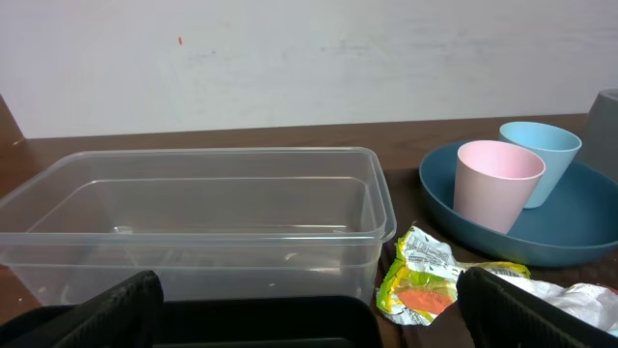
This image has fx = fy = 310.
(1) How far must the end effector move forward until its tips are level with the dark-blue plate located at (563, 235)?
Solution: The dark-blue plate located at (563, 235) is 7.6 inches ahead.
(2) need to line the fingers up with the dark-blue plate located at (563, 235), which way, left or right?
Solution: The answer is right.
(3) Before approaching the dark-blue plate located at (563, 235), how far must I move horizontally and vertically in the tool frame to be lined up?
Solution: Aligning the claw with the dark-blue plate located at (563, 235) in the gripper's own frame takes 10.4 inches right and 5.0 inches down.
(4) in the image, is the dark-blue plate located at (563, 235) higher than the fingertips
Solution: Yes.
